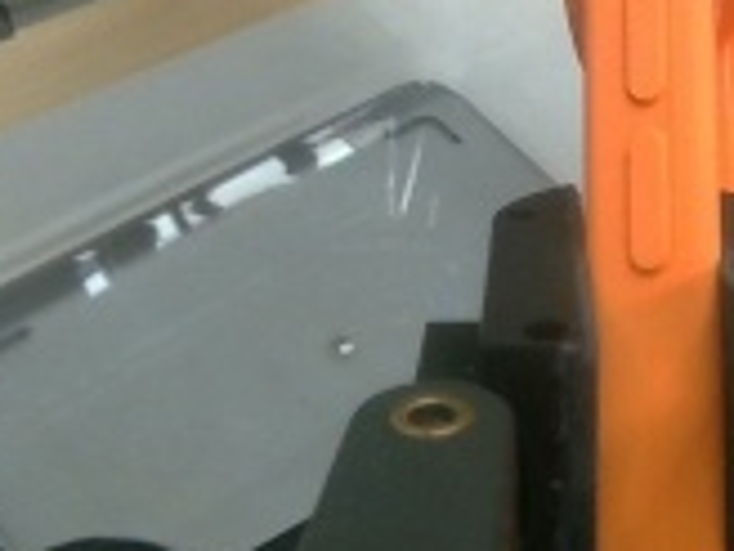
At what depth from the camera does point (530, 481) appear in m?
0.085

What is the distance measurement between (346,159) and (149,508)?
148 millimetres

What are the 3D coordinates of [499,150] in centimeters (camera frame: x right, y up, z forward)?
(5.3, 4.9, 38.4)

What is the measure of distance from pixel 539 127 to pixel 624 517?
0.322 meters

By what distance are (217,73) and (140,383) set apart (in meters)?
0.136

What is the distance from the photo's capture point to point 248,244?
0.349 meters

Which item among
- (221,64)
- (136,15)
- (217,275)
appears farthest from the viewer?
(221,64)

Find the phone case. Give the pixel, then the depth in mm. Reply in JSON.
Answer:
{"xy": [655, 378], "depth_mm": 87}

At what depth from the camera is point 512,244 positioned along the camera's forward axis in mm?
103

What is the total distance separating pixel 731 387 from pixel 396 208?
0.929ft

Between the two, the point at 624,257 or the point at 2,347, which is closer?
the point at 624,257

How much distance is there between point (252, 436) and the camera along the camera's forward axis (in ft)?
1.007

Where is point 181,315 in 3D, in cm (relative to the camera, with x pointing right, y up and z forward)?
(-5.8, -1.4, 33.1)

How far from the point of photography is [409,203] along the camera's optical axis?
36.4cm

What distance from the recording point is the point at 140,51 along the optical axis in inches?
12.97

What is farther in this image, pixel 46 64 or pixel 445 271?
pixel 445 271

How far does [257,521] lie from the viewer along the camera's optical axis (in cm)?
29.1

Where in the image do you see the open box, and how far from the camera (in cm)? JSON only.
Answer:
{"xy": [172, 271], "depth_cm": 34.1}

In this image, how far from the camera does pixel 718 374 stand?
86 millimetres
